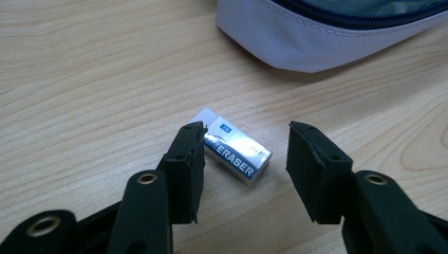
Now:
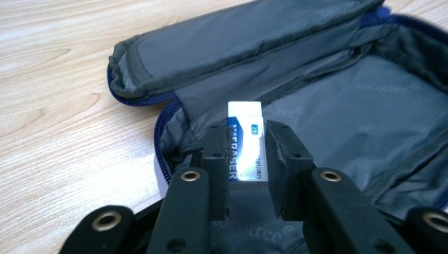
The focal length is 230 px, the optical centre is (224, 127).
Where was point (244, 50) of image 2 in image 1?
out of view
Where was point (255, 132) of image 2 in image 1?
moved
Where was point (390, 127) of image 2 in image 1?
out of view
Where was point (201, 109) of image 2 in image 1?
out of view
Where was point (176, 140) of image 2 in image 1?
out of view
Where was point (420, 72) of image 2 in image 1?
out of view
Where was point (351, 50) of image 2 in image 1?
out of view
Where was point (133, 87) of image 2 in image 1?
out of view
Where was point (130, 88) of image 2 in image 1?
out of view
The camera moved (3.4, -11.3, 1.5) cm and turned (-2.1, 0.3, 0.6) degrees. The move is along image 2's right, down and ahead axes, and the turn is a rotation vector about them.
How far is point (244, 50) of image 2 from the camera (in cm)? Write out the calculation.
In image 1: out of view, so can't triangulate
Depth by eye ~ 14.6 cm
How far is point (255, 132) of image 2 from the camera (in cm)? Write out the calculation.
In image 1: it moved, so can't triangulate
Depth by eye ~ 10.4 cm
